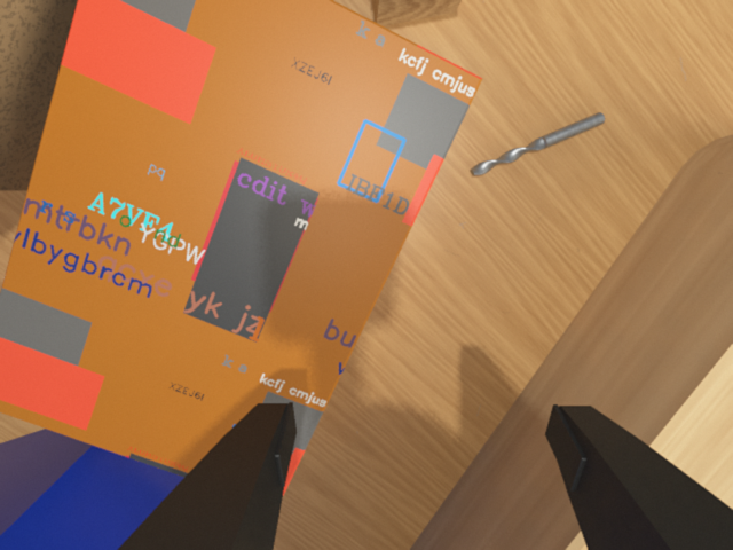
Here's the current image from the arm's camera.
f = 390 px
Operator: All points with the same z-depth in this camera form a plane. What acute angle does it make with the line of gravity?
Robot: 77°.
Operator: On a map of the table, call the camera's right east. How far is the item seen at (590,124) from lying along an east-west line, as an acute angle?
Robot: 23°.
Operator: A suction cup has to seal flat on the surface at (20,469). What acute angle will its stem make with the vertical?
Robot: 90°.
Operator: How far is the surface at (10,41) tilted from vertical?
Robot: 0°.
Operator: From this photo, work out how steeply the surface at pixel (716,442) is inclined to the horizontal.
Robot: 0°.
